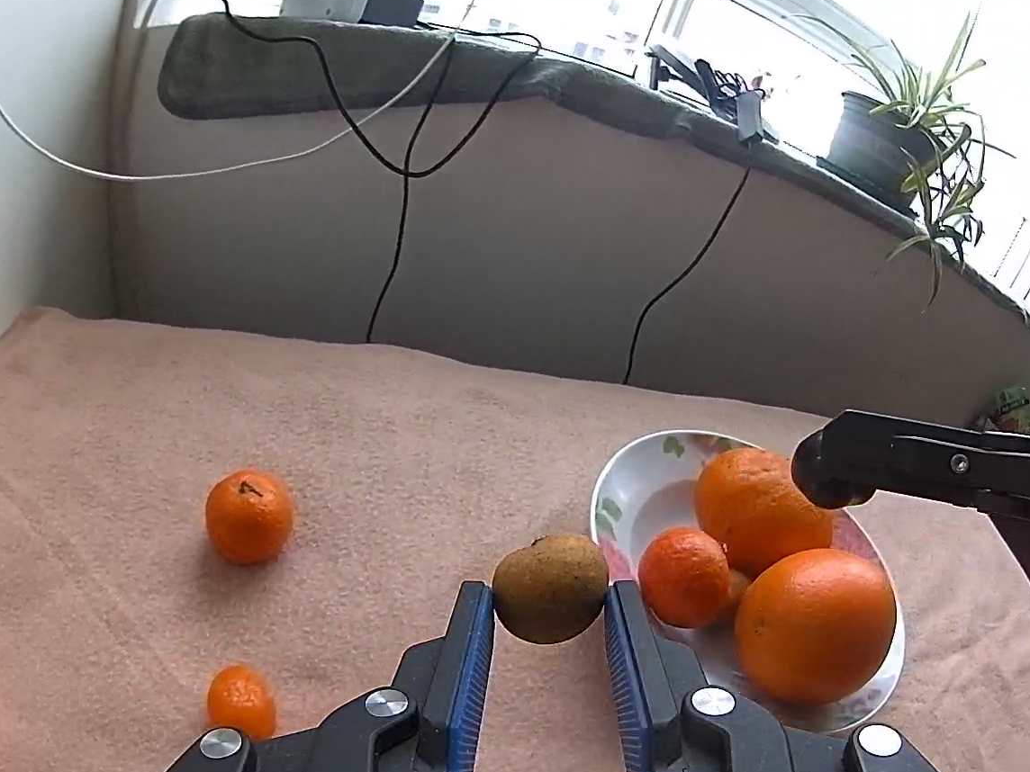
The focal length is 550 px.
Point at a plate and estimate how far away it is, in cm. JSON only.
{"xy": [633, 479], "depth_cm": 27.0}
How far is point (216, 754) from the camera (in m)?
0.06
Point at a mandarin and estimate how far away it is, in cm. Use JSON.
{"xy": [682, 578], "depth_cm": 20.0}
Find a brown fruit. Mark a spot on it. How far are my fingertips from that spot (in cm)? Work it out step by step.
Where the fingertips would meet: pixel (547, 599), depth ≈ 13.1 cm
Brown fruit: pixel (550, 588), depth ≈ 11.5 cm
Forward = object depth - fingertip depth = 11.5 - 13.1 = -1.6 cm
Right of the fingertips ≈ 0.1 cm
Down from the fingertips ≈ -0.6 cm
Straight-line distance = √(forward² + right² + down²) = √((-1.6)² + 0.1² + (-0.6)²) = 1.7 cm
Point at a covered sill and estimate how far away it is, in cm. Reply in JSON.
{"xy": [379, 74], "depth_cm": 32.0}
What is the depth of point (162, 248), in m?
0.37
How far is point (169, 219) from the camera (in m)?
0.35
